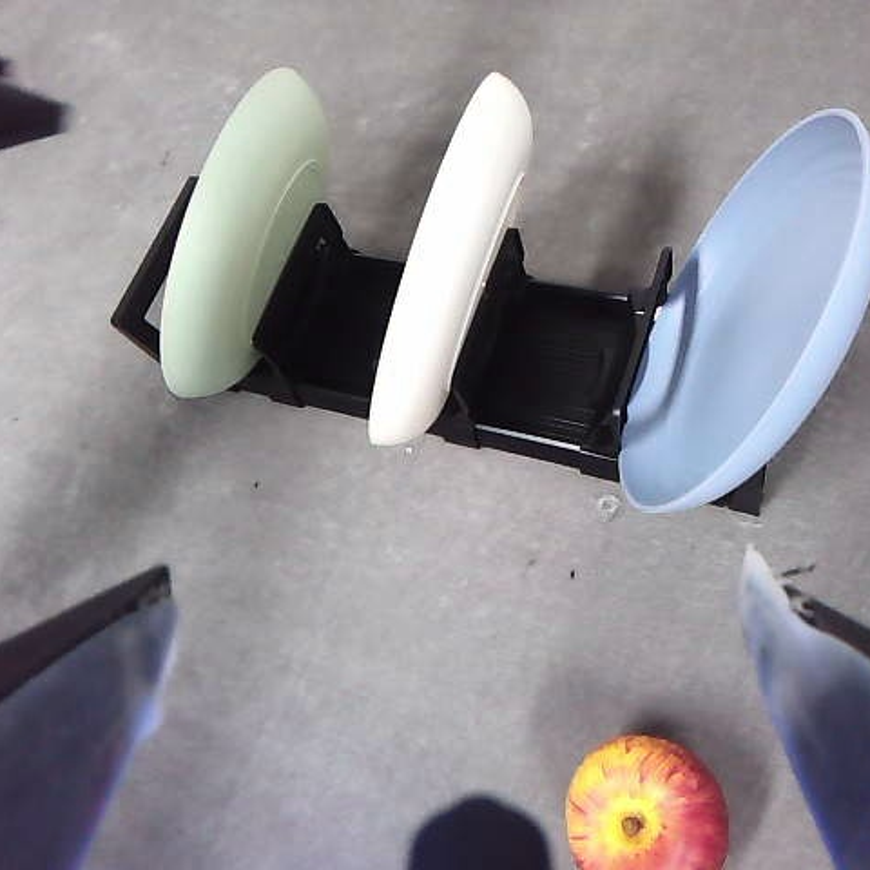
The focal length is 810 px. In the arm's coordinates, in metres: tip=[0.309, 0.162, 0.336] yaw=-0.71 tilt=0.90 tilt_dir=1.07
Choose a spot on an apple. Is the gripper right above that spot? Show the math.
Apple: pixel (647, 805)
Spot straight below the gripper: (605, 772)
Offset right in the image ≈ 0.017 m
Offset up in the image ≈ -0.013 m
Image right, in the arm's axes = (cos(yaw), sin(yaw)) = (cos(-0.71), sin(-0.71)) = (0.758, -0.652)
Image up, in the arm's axes = (-sin(yaw), cos(yaw)) = (0.652, 0.758)
Move = offset right * image right + offset up * image up = 0.017 * (0.758, -0.652) + (-0.013) * (0.652, 0.758) = (0.004, -0.021) m
New position = tip + move = (0.309, 0.162) + (0.004, -0.021) = (0.313, 0.141) m
Length of the move = sqrt(0.004^2 + (-0.021)^2) = 0.021 m
Lined up (within 0.02 m)? 0.021 >= 0.02, so no
